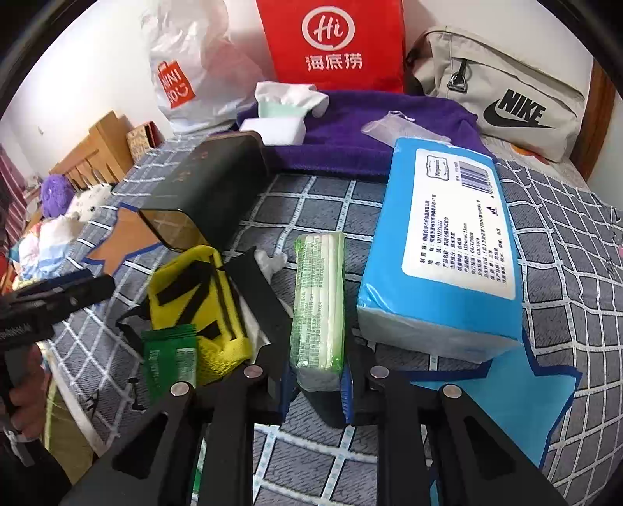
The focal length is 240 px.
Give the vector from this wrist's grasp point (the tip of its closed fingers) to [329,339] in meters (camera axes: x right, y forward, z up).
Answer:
(0.004, -0.037, 0.007)

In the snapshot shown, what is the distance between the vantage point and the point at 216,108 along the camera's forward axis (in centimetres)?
34.6

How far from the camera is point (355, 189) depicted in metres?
0.223

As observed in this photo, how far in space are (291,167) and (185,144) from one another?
289mm

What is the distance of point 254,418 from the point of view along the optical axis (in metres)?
0.062

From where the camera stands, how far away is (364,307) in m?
0.104

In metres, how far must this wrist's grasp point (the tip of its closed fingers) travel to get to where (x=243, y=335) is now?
0.048

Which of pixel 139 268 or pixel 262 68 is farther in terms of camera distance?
pixel 262 68

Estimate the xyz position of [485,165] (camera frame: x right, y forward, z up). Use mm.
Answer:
(132, 140, 77)

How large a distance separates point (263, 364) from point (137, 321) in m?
0.170

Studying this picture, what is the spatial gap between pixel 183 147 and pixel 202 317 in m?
0.371

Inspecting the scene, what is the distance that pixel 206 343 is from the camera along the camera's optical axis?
0.433 feet

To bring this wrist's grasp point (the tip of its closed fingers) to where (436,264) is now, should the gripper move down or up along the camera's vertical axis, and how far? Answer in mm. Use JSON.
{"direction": "up", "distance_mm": 37}

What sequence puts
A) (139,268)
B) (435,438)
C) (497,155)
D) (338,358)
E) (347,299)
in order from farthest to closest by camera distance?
(497,155) → (139,268) → (347,299) → (338,358) → (435,438)

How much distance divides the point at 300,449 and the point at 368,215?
7.37 inches

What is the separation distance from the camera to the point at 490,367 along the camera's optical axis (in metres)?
0.117

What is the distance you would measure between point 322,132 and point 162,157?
31.0cm

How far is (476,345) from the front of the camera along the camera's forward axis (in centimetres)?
9.7

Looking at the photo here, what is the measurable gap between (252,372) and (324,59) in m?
0.434

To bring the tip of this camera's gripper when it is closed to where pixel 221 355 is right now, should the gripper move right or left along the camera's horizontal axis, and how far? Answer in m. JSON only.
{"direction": "left", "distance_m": 0.059}

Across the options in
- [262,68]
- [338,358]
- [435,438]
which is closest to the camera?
[435,438]

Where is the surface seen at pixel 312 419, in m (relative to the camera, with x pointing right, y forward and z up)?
(-0.003, 0.121, -0.091)

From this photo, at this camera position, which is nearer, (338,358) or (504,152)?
(338,358)

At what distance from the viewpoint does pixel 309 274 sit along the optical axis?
10.8cm

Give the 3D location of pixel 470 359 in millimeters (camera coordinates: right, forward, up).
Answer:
(95, 118, -58)

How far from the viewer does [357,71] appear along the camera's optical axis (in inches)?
11.48

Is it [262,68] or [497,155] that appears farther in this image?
[262,68]
